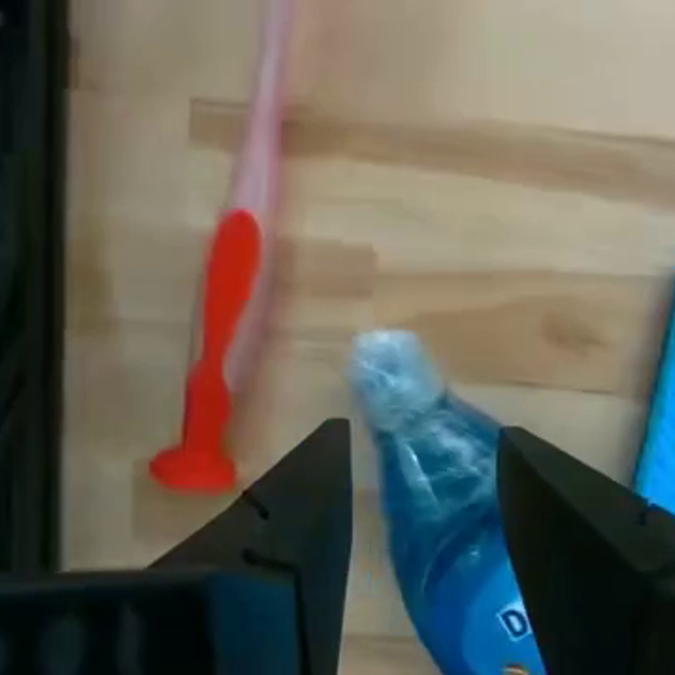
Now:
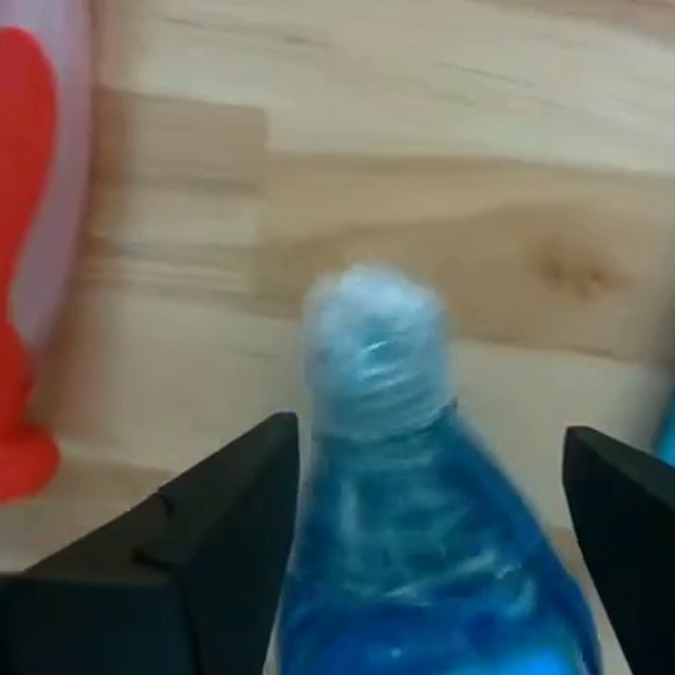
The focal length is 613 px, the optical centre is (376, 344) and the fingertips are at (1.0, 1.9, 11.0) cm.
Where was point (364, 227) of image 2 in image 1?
[434, 314]
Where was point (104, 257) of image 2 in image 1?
[277, 338]
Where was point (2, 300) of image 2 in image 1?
[218, 361]
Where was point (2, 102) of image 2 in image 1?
[233, 249]
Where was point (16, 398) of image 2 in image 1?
[220, 425]
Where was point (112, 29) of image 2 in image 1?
[288, 206]
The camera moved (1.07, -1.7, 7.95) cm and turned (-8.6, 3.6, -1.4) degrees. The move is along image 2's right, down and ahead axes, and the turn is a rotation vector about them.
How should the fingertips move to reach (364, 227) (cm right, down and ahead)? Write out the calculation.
In image 1: (434, 314)
Lens distortion: small
With the camera's turn undone = (434, 314) rotated by (8.6, -3.6, 1.4) degrees = (398, 222)
Disparity in x = 398 - 364 = 34 px
Pixels from centre = 398 - 376 = 22 px
Depth = (focal length × move right - pixels from centre × move ahead) / disparity = (613 × 1.07 - 22 × 7.95) / 34 = (655.91 - 174.9) / 34 = 481.01 / 34 = 14.1 cm
Right of the camera = (x - centre x) × depth / focal length = (364 - 376) × 14.1 / 613 = -0.3 cm
Down from the camera = (y - centre y) × depth / focal length = (227 - 344) × 14.1 / 613 = -2.7 cm
Offset = (right, down, depth) - fingertips = (-0.3, -2.7, 14.1) - (1.0, 1.9, 11.0) = (-1.3, -4.6, 3.1) cm
Between the fingers? no
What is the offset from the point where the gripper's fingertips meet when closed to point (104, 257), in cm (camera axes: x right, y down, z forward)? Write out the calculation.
In image 1: (277, 338)
Lens distortion: small
With the camera's turn undone = (277, 338) rotated by (8.6, -3.6, 1.4) degrees = (237, 241)
Disparity in x = 237 - 104 = 133 px
Pixels from centre = 237 - 376 = -139 px
Depth = (focal length × move right - pixels from centre × move ahead) / disparity = (613 × 1.07 - (-139) × 7.95) / 133 = (655.91 - (-1105.05)) / 133 = 1760.96 / 133 = 13.2 cm
Right of the camera = (x - centre x) × depth / focal length = (104 - 376) × 13.2 / 613 = -5.9 cm
Down from the camera = (y - centre y) × depth / focal length = (257 - 344) × 13.2 / 613 = -1.9 cm
Offset = (right, down, depth) - fingertips = (-5.9, -1.9, 13.2) - (1.0, 1.9, 11.0) = (-6.9, -3.8, 2.2) cm
Between the fingers? no
